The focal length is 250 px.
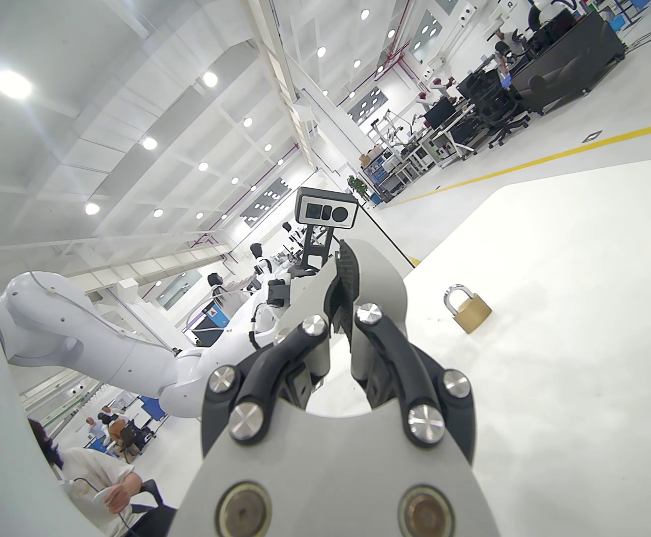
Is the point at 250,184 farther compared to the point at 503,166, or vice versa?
the point at 250,184

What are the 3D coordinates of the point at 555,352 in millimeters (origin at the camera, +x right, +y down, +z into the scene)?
(208, 90, 213)

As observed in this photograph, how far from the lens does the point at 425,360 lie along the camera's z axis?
80 mm

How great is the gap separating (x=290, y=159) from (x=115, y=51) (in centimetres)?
401.5

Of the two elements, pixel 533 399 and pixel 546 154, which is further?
pixel 546 154

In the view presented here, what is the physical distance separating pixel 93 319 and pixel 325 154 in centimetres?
610.8

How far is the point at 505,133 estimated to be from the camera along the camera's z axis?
3393mm

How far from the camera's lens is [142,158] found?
3.298m

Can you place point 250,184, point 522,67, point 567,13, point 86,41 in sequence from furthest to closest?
1. point 250,184
2. point 522,67
3. point 567,13
4. point 86,41

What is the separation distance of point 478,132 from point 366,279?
4861 mm

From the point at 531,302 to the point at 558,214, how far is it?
17.9cm

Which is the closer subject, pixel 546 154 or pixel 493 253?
pixel 493 253

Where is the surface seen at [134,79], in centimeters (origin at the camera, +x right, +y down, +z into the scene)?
(-218.1, -195.6, 249.0)

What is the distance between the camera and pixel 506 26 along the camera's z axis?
9.325 feet

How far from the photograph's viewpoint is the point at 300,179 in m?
5.952

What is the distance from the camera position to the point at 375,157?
5.494 metres

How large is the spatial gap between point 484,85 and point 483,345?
4.318 metres

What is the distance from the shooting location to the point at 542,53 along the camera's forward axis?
7.979 feet

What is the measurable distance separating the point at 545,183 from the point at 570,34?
3383 millimetres

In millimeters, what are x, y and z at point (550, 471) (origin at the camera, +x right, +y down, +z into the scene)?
(153, 150, 150)

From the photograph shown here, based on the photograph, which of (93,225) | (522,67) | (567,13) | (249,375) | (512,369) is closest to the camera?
(249,375)

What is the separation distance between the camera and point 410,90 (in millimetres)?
5650

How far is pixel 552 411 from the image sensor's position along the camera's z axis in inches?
7.07
